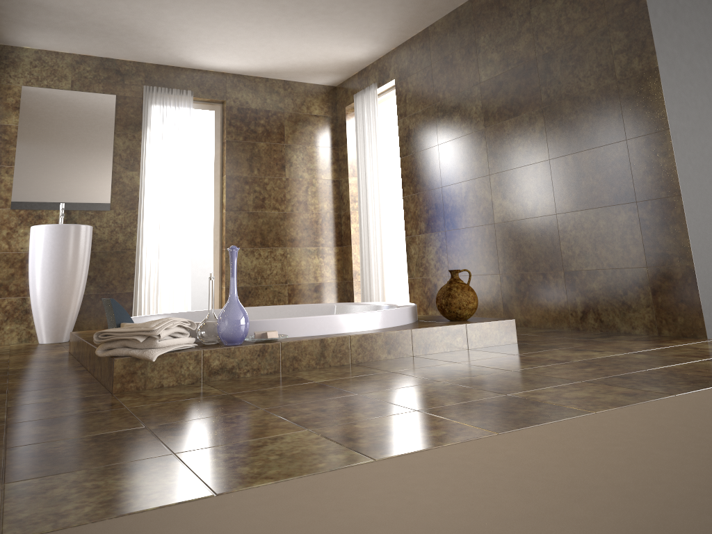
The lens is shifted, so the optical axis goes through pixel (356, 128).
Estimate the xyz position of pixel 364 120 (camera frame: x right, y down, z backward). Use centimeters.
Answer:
(9, -8, -608)

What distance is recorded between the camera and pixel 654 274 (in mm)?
3238

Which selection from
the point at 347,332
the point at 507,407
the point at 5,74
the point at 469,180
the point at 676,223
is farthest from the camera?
the point at 5,74

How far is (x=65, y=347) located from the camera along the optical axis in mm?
4250

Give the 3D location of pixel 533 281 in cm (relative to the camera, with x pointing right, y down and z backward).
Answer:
(118, 102, -399)

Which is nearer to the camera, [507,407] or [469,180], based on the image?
[507,407]

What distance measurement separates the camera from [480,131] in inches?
180

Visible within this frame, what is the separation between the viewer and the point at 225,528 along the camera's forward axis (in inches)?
36.7

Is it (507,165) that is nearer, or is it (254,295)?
(507,165)

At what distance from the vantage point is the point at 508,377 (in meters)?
2.14

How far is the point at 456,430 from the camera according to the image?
1.45 meters

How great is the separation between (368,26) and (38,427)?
406 cm

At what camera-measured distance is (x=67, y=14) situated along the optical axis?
187 inches

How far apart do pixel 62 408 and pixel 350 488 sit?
4.35 ft

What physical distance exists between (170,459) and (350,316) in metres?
1.61

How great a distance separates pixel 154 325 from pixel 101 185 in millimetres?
3397

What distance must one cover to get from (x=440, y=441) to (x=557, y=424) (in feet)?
1.05

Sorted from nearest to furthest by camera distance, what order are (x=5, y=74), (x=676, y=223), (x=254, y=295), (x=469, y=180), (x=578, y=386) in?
(x=578, y=386)
(x=676, y=223)
(x=469, y=180)
(x=5, y=74)
(x=254, y=295)

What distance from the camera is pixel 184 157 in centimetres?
577

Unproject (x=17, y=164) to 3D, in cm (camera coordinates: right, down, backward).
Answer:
(-286, 30, -507)

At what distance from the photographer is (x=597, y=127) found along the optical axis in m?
3.64

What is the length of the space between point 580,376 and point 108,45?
472 cm

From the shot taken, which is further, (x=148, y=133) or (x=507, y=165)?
(x=148, y=133)
